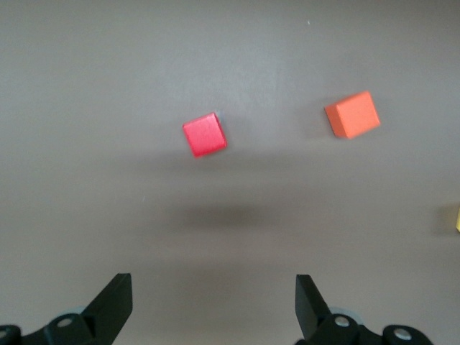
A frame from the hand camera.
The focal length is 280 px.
**Question:** I'd like the distance from the camera to the red block at [203, 131]. (in centimeters) Round it.
**Answer:** ~39 centimeters.

**Question:** open gripper how much for the red block at [203, 131]? (in centimeters) Round it.
**Answer:** ~5 centimeters.

